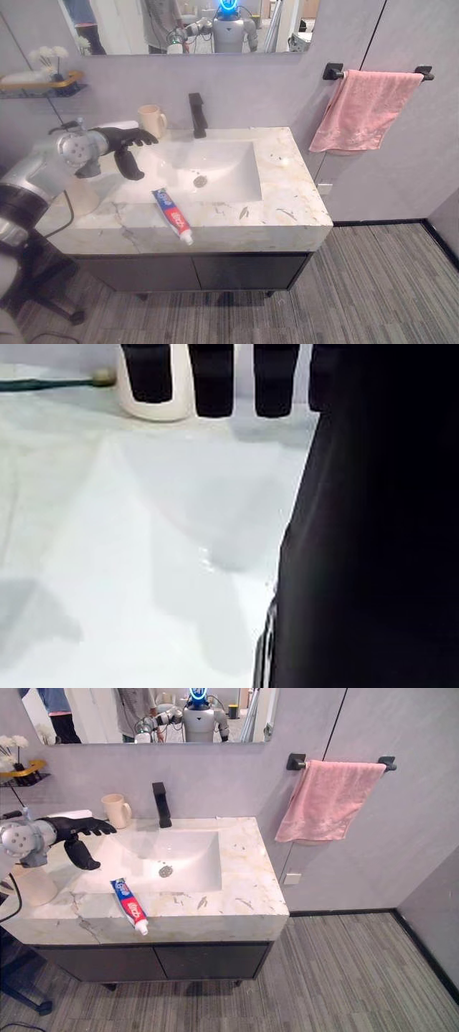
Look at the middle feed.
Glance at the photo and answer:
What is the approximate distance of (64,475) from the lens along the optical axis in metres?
0.41

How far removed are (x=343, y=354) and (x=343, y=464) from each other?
12 mm

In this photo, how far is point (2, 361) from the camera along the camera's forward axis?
1.794 ft

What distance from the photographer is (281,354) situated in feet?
0.46

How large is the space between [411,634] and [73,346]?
54.5 cm

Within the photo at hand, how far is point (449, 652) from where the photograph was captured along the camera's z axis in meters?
0.05

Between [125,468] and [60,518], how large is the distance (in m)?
0.12

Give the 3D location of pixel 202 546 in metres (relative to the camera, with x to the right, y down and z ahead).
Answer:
(-0.026, 0.028, 0.507)

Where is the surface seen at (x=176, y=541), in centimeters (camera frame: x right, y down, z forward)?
(-5.0, 2.3, 50.0)

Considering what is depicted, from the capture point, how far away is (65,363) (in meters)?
0.54

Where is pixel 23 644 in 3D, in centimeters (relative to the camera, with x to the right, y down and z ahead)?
(-10.6, 6.5, 28.8)

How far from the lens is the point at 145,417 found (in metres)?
0.49

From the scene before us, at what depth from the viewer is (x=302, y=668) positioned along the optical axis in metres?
0.06

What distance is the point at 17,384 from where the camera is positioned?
53.1cm

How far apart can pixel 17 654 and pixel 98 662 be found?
2.00 inches

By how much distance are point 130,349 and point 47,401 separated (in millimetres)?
415

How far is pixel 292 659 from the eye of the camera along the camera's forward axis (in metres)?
0.07

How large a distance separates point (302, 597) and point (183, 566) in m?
0.43
